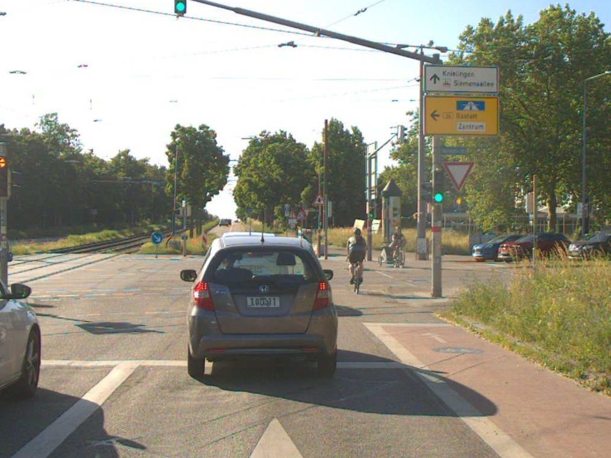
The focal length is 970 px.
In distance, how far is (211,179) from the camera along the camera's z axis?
261ft

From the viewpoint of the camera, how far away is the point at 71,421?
8.15 meters

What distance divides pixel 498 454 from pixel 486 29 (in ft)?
224

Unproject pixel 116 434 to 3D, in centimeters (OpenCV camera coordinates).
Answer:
(-148, 154, 759)

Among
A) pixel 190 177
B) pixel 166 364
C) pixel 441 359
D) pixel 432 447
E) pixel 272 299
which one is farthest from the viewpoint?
pixel 190 177

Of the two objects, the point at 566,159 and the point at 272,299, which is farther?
the point at 566,159

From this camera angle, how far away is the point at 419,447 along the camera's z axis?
734cm

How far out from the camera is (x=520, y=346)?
13709mm

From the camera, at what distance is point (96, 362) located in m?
11.9

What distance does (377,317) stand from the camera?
61.3ft

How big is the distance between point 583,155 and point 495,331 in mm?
54957

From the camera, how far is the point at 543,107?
7197 cm

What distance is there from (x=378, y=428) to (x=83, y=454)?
2452mm

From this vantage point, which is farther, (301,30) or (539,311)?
(301,30)

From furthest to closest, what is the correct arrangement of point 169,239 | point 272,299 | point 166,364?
point 169,239, point 166,364, point 272,299

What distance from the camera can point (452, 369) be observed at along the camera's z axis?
1162 centimetres

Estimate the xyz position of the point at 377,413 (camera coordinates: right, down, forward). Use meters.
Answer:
(0.65, 1.59, 8.76)

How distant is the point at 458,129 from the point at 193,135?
54.1 meters

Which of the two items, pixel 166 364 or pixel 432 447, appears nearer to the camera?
pixel 432 447

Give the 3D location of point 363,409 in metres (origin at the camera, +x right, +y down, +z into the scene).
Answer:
(0.52, 1.57, 8.82)

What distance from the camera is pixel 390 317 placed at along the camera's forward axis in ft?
61.4

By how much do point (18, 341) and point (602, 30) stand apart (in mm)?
68499

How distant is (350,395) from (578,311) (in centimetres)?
509
